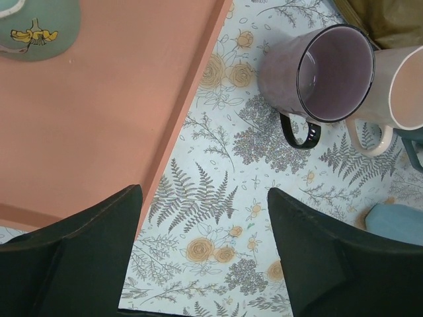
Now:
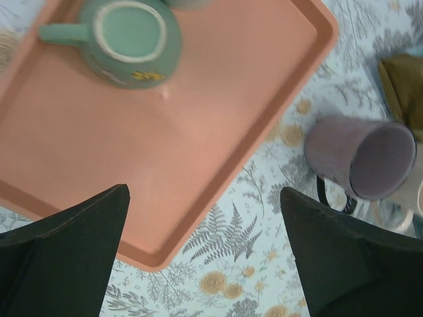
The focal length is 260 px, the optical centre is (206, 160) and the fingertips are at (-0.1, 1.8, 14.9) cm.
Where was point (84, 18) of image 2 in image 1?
out of view
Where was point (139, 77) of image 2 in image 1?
[25, 39]
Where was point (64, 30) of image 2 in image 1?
out of view
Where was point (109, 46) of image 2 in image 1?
out of view
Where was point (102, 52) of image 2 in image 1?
out of view
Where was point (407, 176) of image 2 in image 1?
[371, 83]
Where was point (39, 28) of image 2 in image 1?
out of view
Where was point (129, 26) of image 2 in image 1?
out of view
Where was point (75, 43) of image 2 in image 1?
out of view
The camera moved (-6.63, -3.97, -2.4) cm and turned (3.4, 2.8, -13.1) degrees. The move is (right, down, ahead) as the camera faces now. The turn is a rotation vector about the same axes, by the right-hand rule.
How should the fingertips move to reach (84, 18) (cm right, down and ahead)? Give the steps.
Match in image 1: out of view, so can't triangulate
Depth by eye ≈ 19.1 cm
Right of the camera ≈ -9.1 cm
Down from the camera ≈ -10.6 cm
From the fingertips = (right, down, depth) − fingertips = (-9.1, -10.6, 19.1) − (-0.1, 1.8, 14.9) = (-9.0, -12.4, 4.2) cm
Between the fingers? no
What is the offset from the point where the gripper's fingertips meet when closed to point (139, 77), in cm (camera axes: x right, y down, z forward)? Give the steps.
Match in image 1: (25, 39)
Lens distortion: small
With the camera's turn undone = (25, 39) rotated by (-3.4, -2.8, 13.1) degrees = (42, 15)
Shift in x = 42 − 139 = -97 px
Pixels from centre = 42 − 206 = -164 px
Depth = (focal length × move right − pixels from centre × move ahead) ÷ shift = (260 × (-6.63) − (-164) × (-2.4)) ÷ (-97) = (-1723.8 − 393.6) ÷ (-97) = -2117.4 ÷ (-97) = 21.8 cm
Right of the camera = (x − centre x) × depth ÷ focal length = (139 − 206) × 21.8 ÷ 260 = -5.6 cm
Down from the camera = (y − centre y) × depth ÷ focal length = (77 − 160) × 21.8 ÷ 260 = -7.0 cm
From the fingertips = (right, down, depth) − fingertips = (-5.6, -7.0, 21.8) − (-0.1, 1.8, 14.9) = (-5.5, -8.8, 6.9) cm
Between the fingers? no
